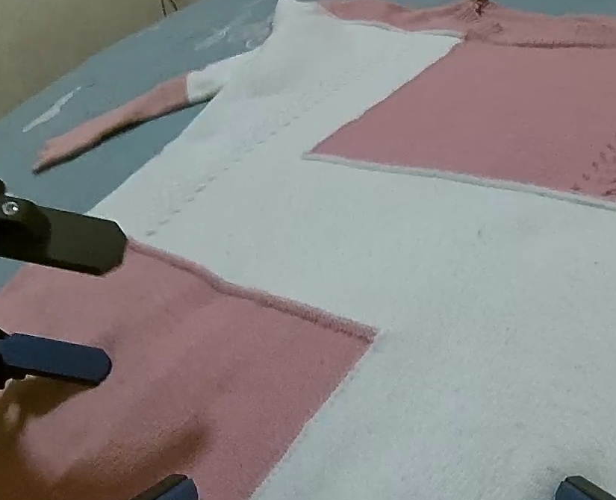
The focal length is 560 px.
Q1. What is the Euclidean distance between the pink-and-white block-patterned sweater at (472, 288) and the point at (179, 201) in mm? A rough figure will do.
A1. 215

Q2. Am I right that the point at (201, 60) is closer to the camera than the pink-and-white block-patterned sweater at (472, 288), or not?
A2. no

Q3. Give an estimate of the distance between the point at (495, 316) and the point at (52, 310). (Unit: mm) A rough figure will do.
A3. 261

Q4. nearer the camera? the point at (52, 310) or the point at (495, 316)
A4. point at (495, 316)

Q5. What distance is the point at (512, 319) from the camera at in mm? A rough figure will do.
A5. 187

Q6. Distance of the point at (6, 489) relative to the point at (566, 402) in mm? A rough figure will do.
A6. 243

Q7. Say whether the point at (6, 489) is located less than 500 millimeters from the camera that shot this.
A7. yes

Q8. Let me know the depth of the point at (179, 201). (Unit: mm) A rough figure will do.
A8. 357

